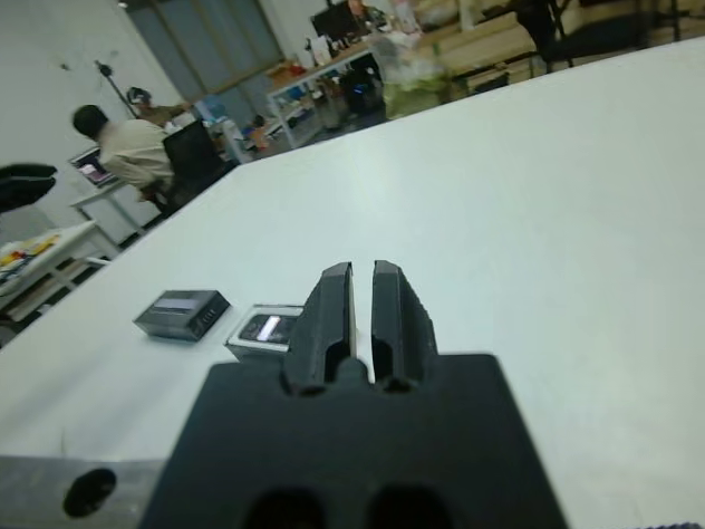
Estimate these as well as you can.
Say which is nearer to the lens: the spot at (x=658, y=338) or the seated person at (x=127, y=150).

The spot at (x=658, y=338)

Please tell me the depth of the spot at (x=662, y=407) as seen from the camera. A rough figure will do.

14 centimeters

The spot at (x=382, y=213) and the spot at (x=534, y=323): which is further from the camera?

The spot at (x=382, y=213)

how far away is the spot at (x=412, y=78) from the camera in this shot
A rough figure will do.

203 centimeters

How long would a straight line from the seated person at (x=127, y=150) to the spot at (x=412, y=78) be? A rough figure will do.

169 centimeters

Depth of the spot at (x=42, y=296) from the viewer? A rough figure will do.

208 centimeters

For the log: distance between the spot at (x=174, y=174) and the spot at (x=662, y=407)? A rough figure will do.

223 centimeters

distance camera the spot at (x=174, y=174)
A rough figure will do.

195 centimeters

